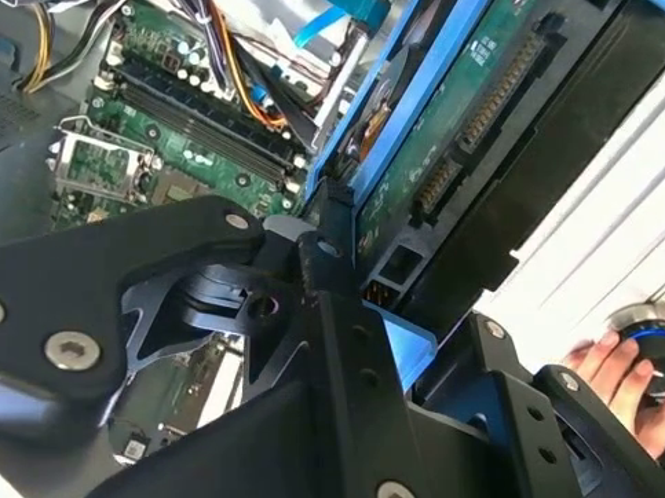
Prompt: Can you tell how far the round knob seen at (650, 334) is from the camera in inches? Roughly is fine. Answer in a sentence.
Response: The camera is 18 inches from the round knob seen at (650, 334).

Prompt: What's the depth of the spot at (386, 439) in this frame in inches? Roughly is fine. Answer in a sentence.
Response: It's 3 inches away.

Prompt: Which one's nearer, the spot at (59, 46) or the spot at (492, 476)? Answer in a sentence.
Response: I'd say the spot at (492, 476).

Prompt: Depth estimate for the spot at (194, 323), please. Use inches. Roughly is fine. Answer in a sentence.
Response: That's 4 inches.

